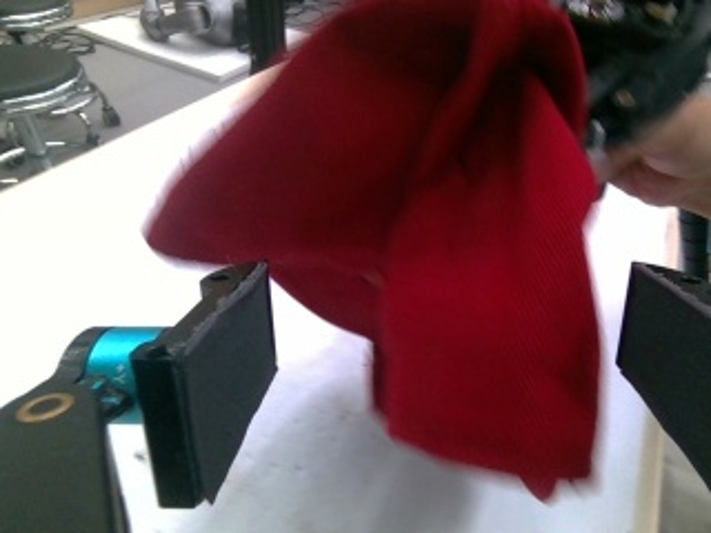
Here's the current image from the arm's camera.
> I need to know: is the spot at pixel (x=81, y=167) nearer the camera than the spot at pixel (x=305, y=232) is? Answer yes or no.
no
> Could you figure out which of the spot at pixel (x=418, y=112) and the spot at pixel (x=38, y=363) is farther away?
spot at pixel (x=38, y=363)
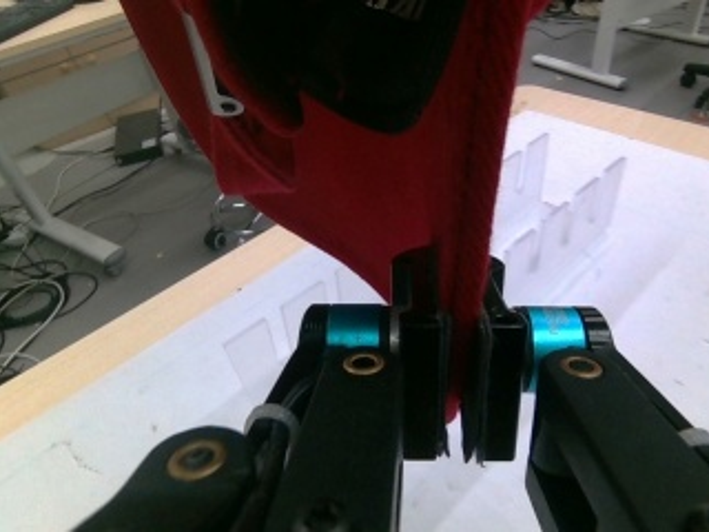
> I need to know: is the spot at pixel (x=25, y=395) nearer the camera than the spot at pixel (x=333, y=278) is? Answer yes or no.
no
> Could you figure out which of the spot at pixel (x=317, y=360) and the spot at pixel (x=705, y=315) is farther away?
spot at pixel (x=705, y=315)
